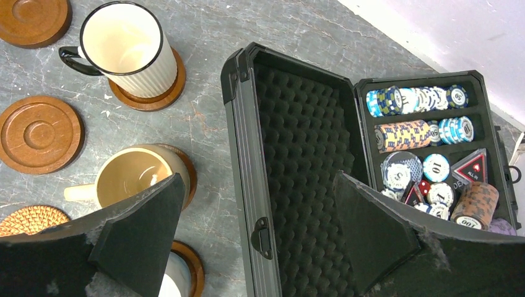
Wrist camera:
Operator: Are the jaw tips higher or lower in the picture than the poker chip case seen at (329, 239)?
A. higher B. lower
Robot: A. higher
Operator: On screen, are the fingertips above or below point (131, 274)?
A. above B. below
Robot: A. above
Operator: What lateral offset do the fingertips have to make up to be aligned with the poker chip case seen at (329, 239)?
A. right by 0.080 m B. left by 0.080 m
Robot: A. right by 0.080 m
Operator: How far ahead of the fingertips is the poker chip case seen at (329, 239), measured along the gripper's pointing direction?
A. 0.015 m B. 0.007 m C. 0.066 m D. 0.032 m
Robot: D. 0.032 m
